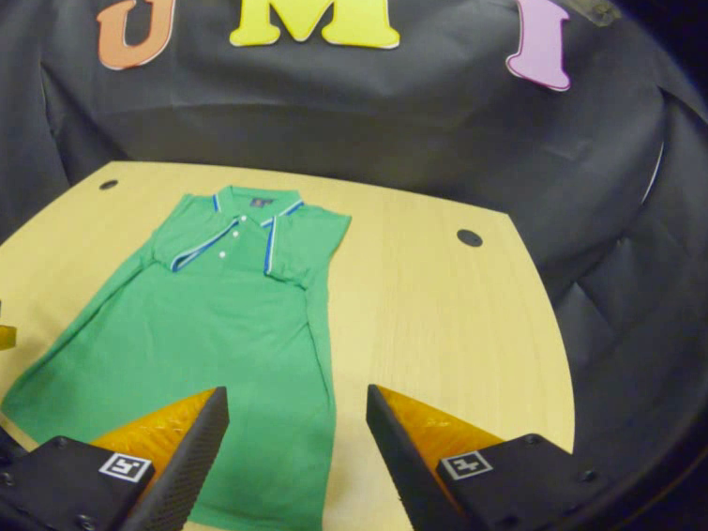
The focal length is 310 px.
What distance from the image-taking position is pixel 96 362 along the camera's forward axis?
23.6cm

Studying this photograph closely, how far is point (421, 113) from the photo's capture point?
0.53 metres

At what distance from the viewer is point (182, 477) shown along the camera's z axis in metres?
0.06

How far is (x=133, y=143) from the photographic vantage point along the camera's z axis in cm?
60.7

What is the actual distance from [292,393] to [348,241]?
0.974 ft

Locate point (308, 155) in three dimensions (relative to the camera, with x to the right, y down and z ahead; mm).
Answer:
(-93, -282, 633)

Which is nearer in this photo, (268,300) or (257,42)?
(268,300)

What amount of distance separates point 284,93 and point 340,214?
31.9 centimetres

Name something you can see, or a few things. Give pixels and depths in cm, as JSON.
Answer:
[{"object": "shirt", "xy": [218, 339], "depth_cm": 31.1}]

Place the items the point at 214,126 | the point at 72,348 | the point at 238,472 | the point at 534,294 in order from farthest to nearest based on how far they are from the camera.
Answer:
the point at 214,126 → the point at 534,294 → the point at 72,348 → the point at 238,472

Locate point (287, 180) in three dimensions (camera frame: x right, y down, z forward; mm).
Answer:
(-145, -218, 643)

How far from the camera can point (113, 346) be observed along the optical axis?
260 mm

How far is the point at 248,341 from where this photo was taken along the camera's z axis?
0.32 m

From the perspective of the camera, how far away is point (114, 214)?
1.517 feet

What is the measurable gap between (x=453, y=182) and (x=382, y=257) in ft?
1.02

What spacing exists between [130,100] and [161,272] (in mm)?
593

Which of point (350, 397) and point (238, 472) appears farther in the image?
point (350, 397)

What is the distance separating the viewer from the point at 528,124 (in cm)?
48.5
